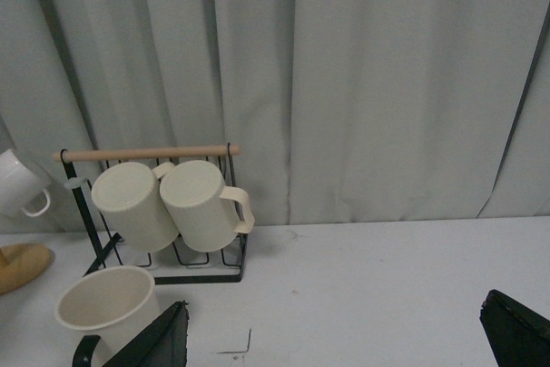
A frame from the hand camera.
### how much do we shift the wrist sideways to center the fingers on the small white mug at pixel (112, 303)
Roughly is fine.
0.21m to the left, more or less.

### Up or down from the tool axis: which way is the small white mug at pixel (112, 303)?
Move down.

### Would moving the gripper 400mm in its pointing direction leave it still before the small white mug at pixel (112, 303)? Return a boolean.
false

